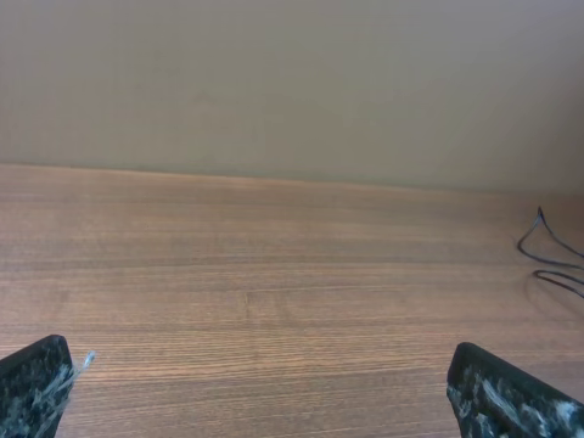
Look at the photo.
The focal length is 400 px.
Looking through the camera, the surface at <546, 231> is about 64 centimeters away.
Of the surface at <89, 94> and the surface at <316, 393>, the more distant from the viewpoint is the surface at <89, 94>.
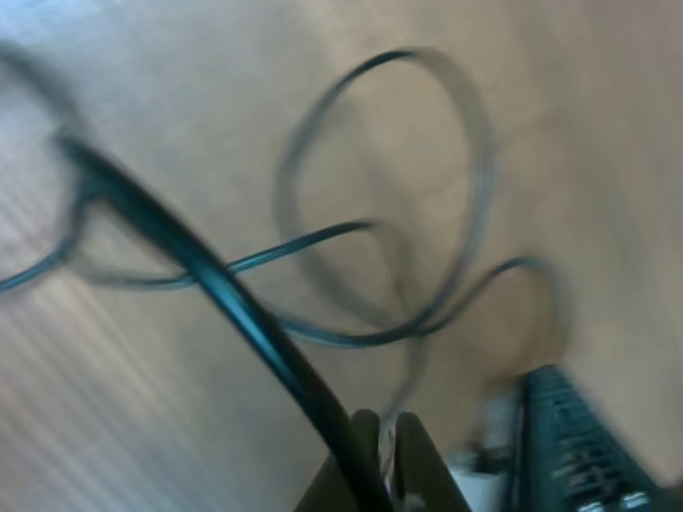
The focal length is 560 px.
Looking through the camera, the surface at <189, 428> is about 25 centimeters away.
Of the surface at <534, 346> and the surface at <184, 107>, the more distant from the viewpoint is the surface at <534, 346>.
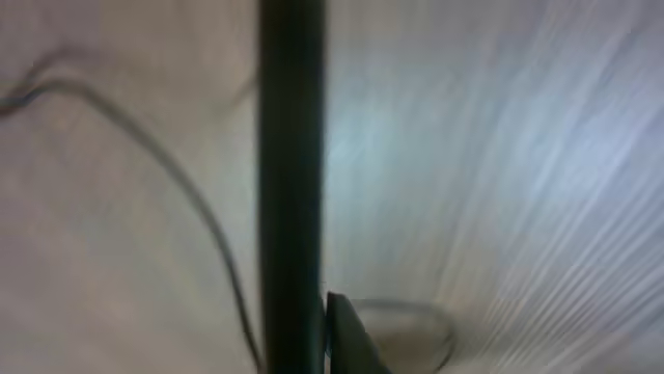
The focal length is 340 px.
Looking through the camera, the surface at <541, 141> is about 17 centimeters away.
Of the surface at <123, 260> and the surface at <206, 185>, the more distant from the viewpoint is the surface at <123, 260>.
